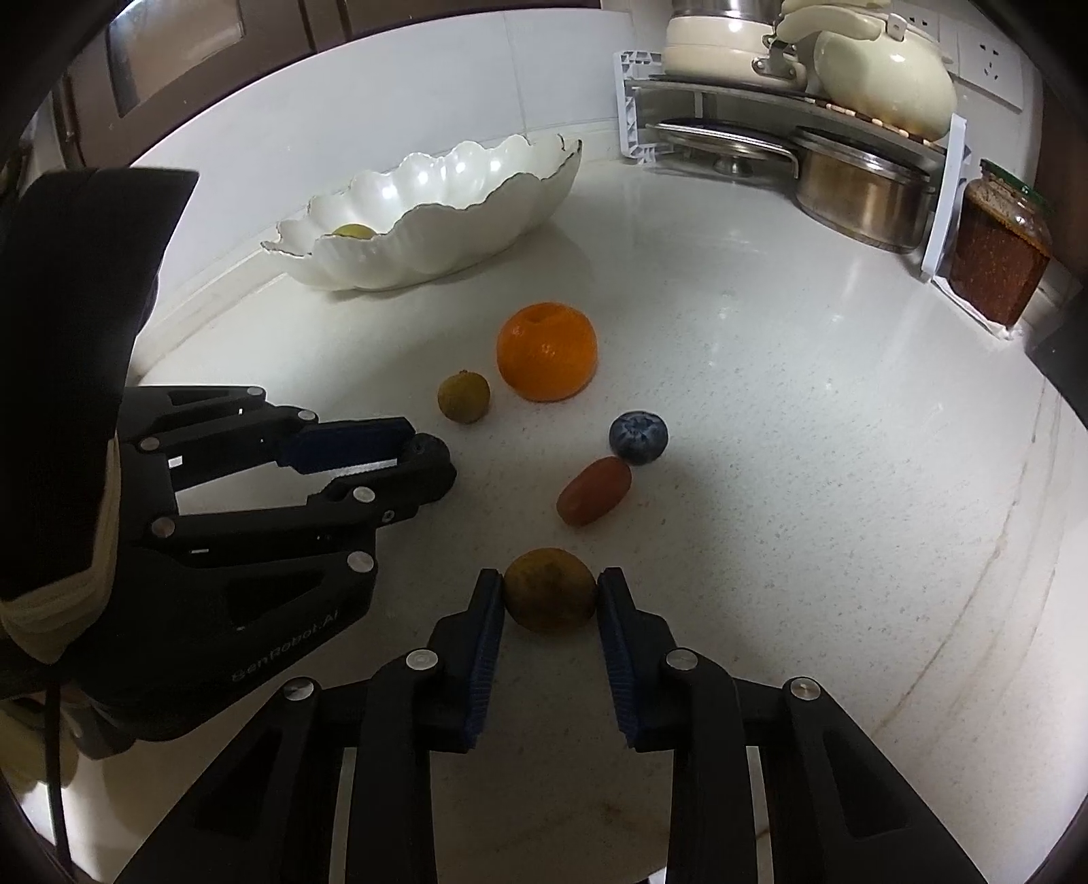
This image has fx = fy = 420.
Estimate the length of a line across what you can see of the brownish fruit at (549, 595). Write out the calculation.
Physical size: about 2.5 cm
Endpoints: (549, 548), (549, 633)
Size in the image = 633 - 548 = 85 px
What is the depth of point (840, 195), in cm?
26.2
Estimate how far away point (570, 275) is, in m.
0.259
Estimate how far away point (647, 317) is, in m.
0.219
